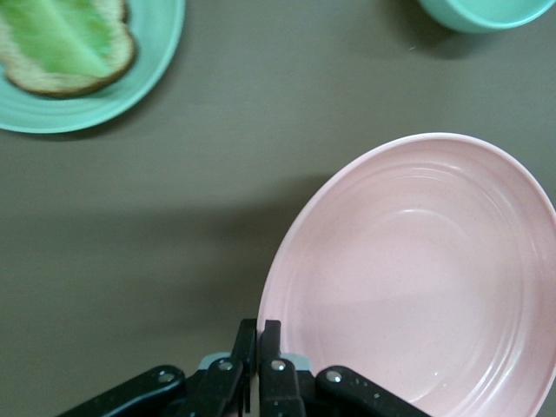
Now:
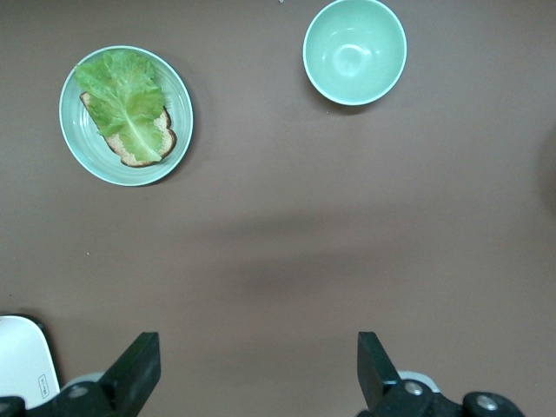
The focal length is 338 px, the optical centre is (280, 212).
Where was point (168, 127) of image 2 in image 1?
[125, 20]
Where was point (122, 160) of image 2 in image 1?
[9, 75]
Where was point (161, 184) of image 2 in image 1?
[95, 140]
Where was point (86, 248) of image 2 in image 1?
out of view
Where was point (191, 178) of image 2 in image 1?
[161, 134]
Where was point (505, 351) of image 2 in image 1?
out of view
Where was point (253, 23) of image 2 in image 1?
out of view
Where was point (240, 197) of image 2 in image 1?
[251, 179]
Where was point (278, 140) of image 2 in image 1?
[329, 83]
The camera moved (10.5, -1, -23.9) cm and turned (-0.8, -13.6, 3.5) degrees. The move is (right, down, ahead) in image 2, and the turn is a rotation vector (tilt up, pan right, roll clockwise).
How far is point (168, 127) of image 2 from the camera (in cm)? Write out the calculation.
In image 1: (125, 20)
Lens distortion: small
Without the rotation = (125, 20) rotated by (0.8, 13.6, -3.5) degrees = (203, 36)
Disparity in y = 36 - 127 = -91 px
Pixels from centre = 36 - 212 = -176 px
Depth = (focal length · move down - pixels from centre · move ahead) / disparity = (338 · (-1) - (-176) · (-23.9)) / (-91) = (-338 - 4206.4) / (-91) = -4544.4 / (-91) = 49.9 cm
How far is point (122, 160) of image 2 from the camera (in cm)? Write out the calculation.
In image 1: (9, 75)
Lens distortion: small
Without the rotation = (9, 75) rotated by (0.8, 13.6, -3.5) degrees = (114, 102)
Disparity in y = 102 - 160 = -58 px
Pixels from centre = 102 - 212 = -110 px
Depth = (focal length · move down - pixels from centre · move ahead) / disparity = (338 · (-1) - (-110) · (-23.9)) / (-58) = (-338 - 2629) / (-58) = -2967 / (-58) = 51.2 cm
